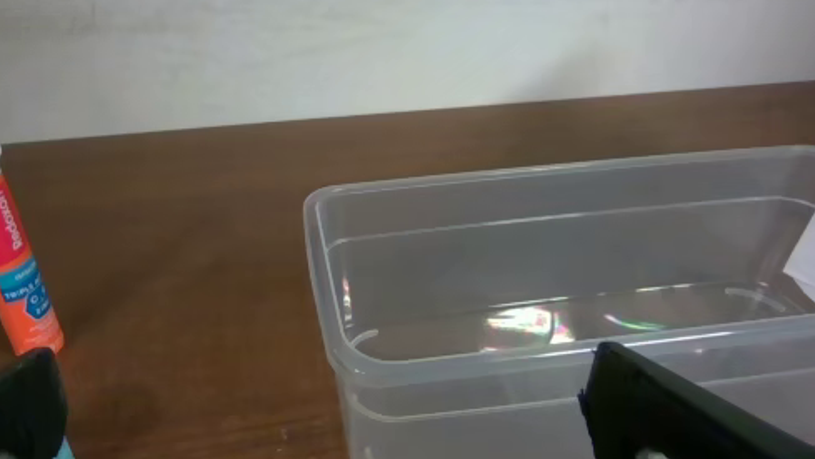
The photo places the box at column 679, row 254 at a depth of 37 centimeters.
The sideways correction needed to align the end effector with the box is 24 centimeters to the right.
